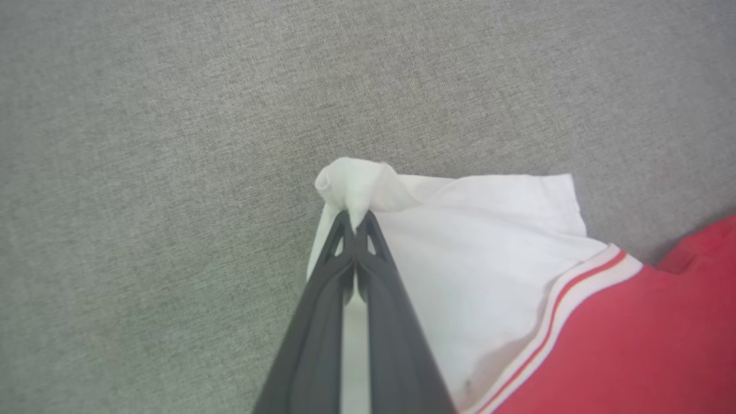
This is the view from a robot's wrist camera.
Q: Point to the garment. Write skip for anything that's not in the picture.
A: [488, 258]
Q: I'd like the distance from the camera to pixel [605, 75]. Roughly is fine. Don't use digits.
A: Sixteen centimetres
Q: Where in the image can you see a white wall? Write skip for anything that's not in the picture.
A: skip
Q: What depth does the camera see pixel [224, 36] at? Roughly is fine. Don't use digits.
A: Fourteen centimetres
